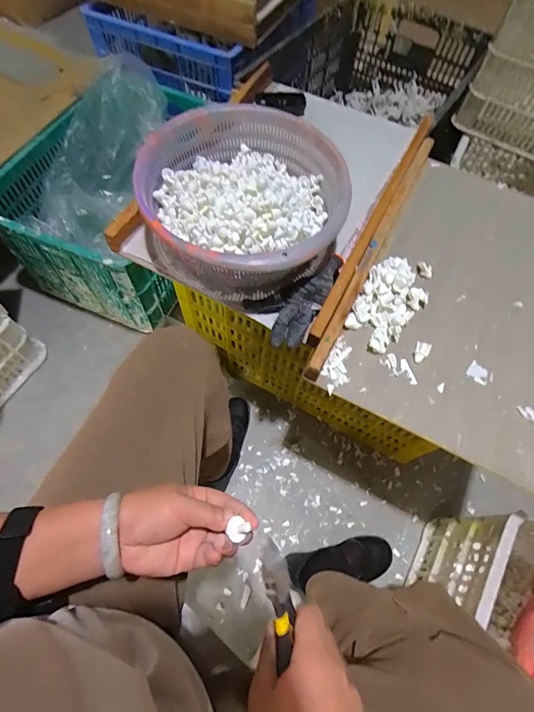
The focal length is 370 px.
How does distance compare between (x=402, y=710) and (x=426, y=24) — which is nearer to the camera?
(x=402, y=710)

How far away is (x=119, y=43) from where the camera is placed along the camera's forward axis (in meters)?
1.039

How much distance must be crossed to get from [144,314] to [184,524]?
28.42 inches

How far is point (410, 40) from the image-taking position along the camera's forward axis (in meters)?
1.132

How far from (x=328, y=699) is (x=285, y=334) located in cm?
42.8

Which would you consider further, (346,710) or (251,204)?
(251,204)

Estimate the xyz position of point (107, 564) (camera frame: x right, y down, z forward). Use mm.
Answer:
(-133, 174, 310)

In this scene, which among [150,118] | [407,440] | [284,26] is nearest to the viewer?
[407,440]

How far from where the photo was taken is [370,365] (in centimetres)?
58.6

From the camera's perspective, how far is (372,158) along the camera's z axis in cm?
97.4

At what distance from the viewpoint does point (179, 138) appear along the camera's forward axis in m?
0.651

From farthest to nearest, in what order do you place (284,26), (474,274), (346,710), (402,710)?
(284,26) → (474,274) → (402,710) → (346,710)

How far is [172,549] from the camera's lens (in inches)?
13.40

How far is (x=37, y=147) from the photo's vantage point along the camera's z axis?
86.9 centimetres

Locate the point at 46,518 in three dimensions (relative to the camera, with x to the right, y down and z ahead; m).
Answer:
(-0.193, 0.142, 0.325)

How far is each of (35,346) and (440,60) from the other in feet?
4.690

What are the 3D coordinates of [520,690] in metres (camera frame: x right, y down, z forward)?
(0.260, 0.344, 0.381)

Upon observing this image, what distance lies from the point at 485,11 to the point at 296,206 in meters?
1.433

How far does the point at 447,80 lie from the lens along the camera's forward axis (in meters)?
1.161

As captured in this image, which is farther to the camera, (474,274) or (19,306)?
(19,306)

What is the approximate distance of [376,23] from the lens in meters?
1.168

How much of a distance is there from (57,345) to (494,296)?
99.9 cm

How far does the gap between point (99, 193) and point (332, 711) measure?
3.477ft
